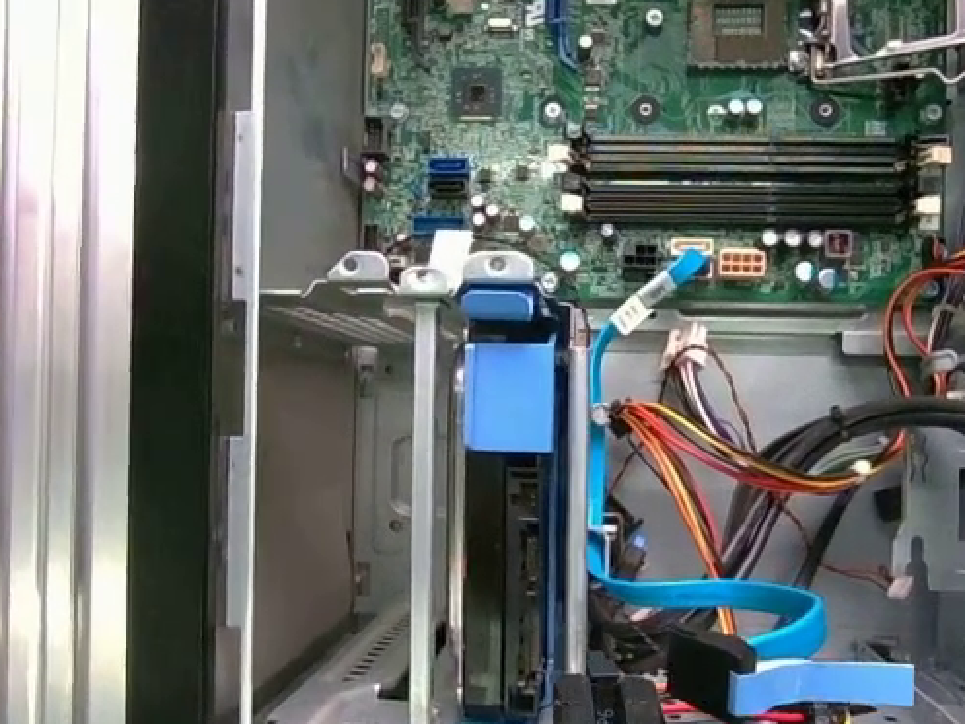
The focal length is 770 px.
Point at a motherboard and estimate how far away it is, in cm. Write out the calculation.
Location: (600, 102)
Endpoints: (366, 121), (942, 121)
Apparent span = 942 - 366 = 576 px
True span: about 24.2 cm
Distance = focal length * true span / apparent span = 770 * 24.2 / 576 = 32.4 cm
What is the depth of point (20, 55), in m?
0.357
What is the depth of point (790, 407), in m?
0.334
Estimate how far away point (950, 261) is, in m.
0.293
